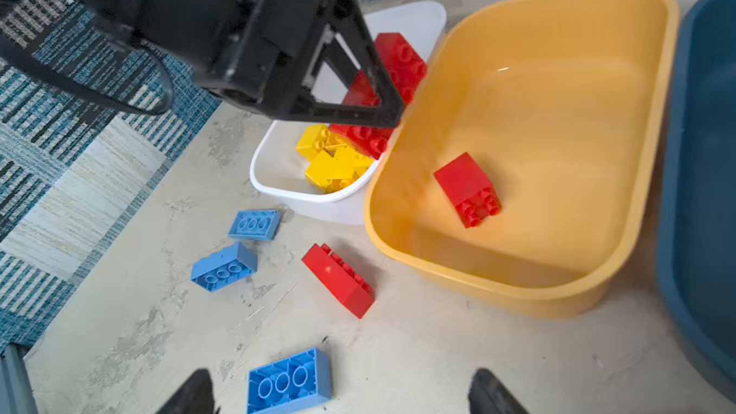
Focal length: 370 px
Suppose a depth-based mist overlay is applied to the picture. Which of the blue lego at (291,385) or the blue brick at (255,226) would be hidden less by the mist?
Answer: The blue lego.
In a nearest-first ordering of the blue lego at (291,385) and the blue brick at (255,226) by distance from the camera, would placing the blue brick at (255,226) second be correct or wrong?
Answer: Correct.
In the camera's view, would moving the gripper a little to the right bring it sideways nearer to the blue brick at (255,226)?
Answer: No.
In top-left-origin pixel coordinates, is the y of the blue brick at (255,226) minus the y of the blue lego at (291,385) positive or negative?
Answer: Negative.
